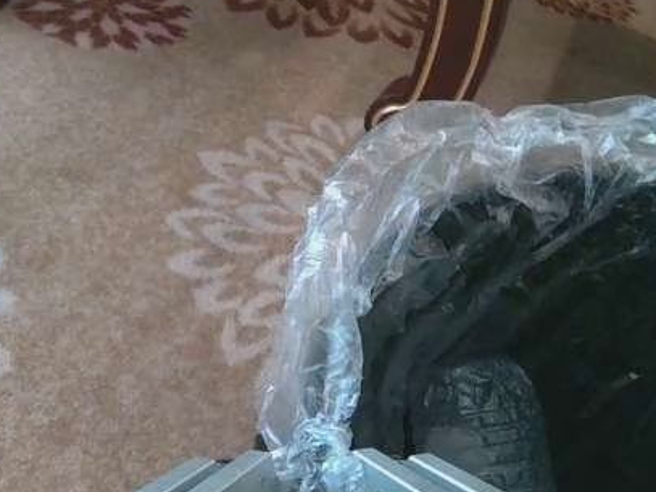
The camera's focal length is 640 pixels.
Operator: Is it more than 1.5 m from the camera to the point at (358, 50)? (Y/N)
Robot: N
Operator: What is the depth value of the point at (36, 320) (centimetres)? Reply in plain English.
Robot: The range from the camera to the point at (36, 320) is 46.6 cm.
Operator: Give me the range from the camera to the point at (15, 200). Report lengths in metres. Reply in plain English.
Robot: Along the camera's viewing axis, the point at (15, 200) is 0.542 m out.
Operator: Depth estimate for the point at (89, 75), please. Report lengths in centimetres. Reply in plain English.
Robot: The camera is separated from the point at (89, 75) by 69.4 cm.
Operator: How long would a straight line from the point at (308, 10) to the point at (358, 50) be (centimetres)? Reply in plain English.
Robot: From the point at (308, 10) to the point at (358, 50) it is 10.6 cm.
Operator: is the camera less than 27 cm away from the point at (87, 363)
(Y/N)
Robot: N
